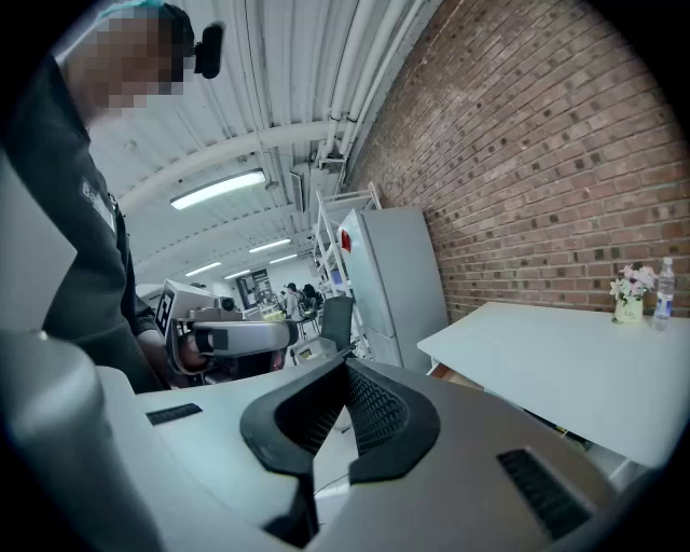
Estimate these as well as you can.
[request] Depth of the surface at x=412, y=316 from the viewer, in inches? Number only.
[reply] 41.3
[request] distance from camera to the surface at x=450, y=356, in inches? Number only.
[reply] 21.4
[request] What is the distance between the camera and the surface at x=394, y=275, in inches? Number only.
[reply] 40.1
[request] Looking at this photo, would you say the surface at x=397, y=190 is nearer to the camera than the surface at x=402, y=330?
[reply] no
[request] Estimate how far the surface at x=224, y=259 lies from the surface at x=412, y=316 in the physical scene. (in inches) Number only.
[reply] 175.8
[request] Looking at this photo, what's the depth of the surface at x=239, y=256, in inches? Number only.
[reply] 147.9
[request] What's the as-the-crow-flies distance from the surface at x=402, y=330 to the surface at x=397, y=190, in inches? Number only.
[reply] 48.1
